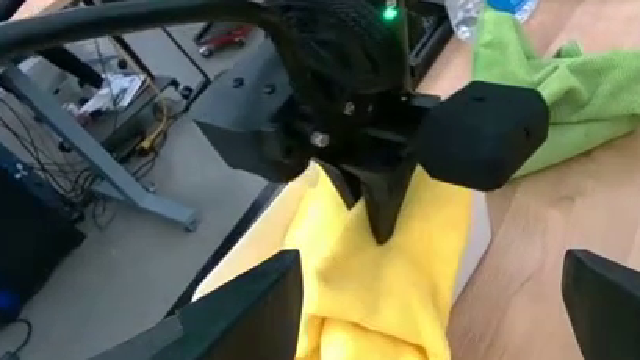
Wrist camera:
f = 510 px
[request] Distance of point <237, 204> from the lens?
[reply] 2.128m, roughly.
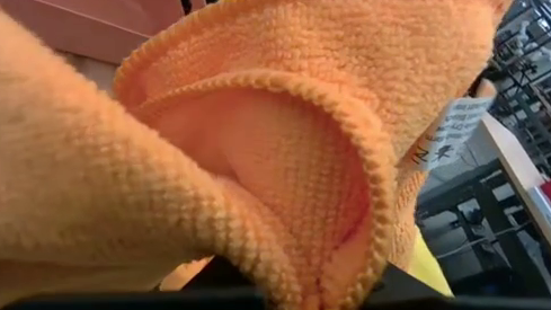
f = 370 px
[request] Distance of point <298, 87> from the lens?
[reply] 0.074m, roughly.
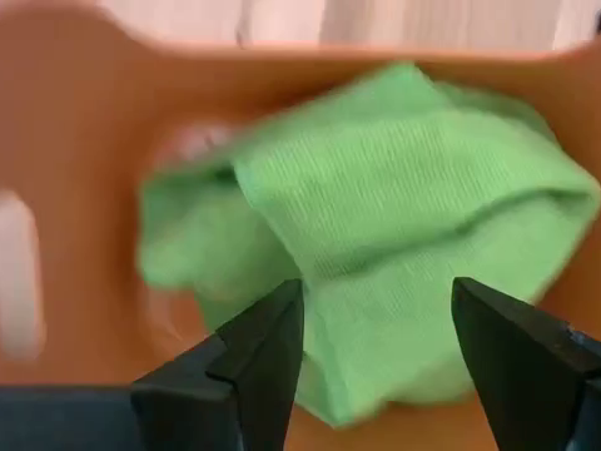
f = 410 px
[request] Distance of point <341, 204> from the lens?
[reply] 0.156m, roughly.
